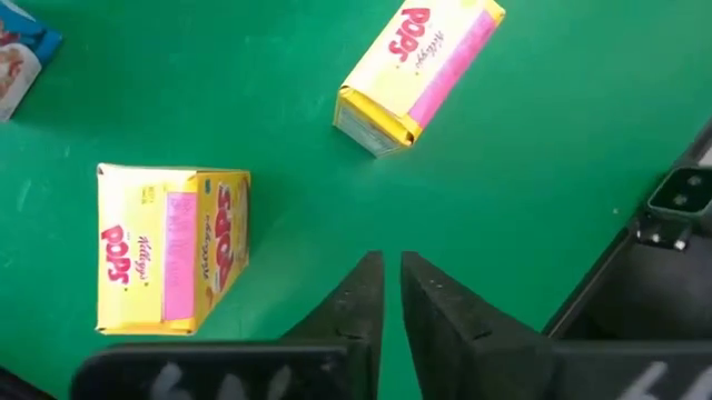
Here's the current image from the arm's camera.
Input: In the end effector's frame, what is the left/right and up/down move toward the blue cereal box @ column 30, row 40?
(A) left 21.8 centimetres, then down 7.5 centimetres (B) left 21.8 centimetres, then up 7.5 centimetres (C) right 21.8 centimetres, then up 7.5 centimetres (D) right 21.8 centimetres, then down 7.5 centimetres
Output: B
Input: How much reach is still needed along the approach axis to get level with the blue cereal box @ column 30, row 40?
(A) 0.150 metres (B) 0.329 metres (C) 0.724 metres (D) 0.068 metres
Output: A
